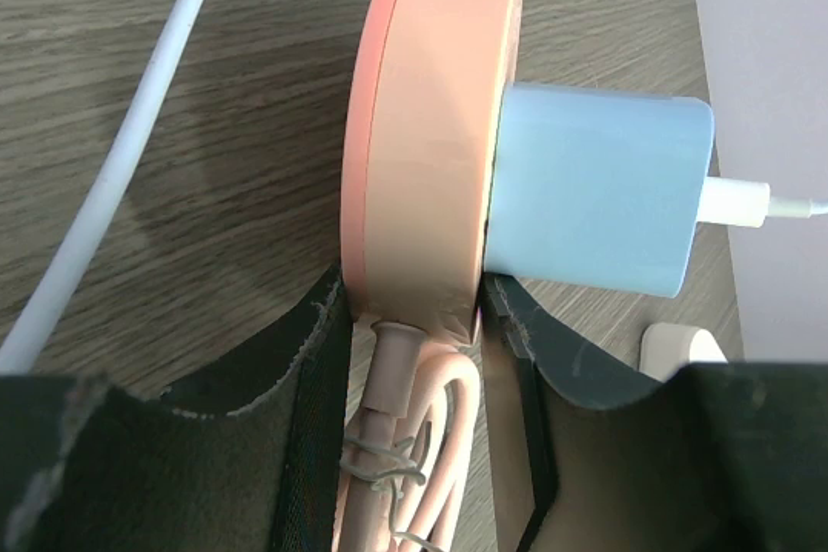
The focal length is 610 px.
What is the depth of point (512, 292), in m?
0.119
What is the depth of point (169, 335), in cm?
14.4
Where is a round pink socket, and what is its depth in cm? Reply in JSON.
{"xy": [433, 134], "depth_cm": 11.1}
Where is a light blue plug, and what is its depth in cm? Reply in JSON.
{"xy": [602, 196], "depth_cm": 11.8}
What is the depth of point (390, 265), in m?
0.119
